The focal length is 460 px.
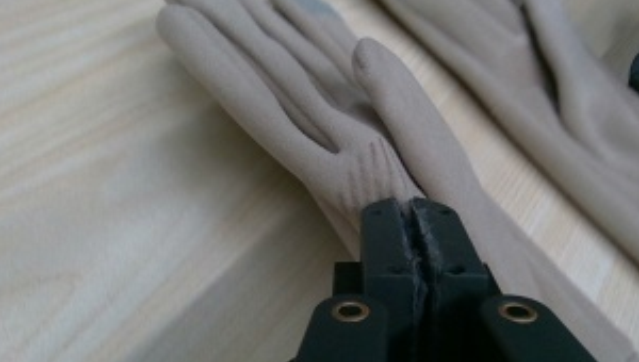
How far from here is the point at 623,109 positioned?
19.4cm

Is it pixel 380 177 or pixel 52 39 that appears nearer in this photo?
pixel 380 177

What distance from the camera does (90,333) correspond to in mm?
123

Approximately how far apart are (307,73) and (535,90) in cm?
10.9

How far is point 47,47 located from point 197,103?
0.05m

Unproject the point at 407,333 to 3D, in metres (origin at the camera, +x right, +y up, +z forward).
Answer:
(0.015, -0.027, 0.078)

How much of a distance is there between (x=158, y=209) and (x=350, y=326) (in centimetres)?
9.3

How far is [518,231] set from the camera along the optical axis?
17.0 cm

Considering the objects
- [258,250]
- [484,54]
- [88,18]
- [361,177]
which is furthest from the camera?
[484,54]

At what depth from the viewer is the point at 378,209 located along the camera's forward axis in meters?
0.10

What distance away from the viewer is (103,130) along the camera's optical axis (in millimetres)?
152

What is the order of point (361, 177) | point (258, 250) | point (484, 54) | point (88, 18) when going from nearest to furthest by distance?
1. point (361, 177)
2. point (258, 250)
3. point (88, 18)
4. point (484, 54)

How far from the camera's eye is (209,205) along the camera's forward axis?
5.82 inches

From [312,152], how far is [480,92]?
0.361 ft

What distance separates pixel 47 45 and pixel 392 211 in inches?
5.19

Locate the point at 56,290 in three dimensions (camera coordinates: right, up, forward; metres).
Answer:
(-0.068, -0.029, 0.126)

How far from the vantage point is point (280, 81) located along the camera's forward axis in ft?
0.48

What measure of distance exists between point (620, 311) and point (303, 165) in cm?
13.8

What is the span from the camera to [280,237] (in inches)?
5.82

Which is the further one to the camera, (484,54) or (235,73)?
(484,54)

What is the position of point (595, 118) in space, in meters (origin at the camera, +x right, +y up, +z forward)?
(0.121, 0.028, 0.193)

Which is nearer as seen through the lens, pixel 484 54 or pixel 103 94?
pixel 103 94

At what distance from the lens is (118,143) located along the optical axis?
0.496 ft
